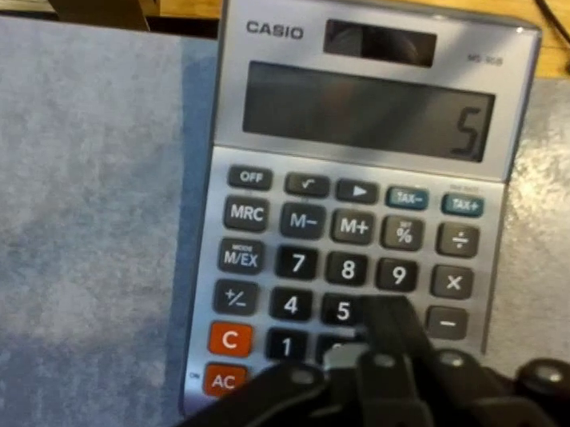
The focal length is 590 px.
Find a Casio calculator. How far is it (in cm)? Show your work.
Location: (358, 165)
Endpoints: (207, 195), (499, 236)
Size in pixels = sqrt((499 - 207)**2 + (236 - 195)**2) = 295 px
Actual size ~ 10.0 cm
Depth = focal length * actual size / size in pixels = 590 * 10.0 / 295 = 20.0 cm
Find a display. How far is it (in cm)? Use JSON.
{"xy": [364, 112], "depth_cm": 19.4}
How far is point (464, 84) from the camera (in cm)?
19.2
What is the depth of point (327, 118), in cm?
19.4
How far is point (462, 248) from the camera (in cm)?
19.8
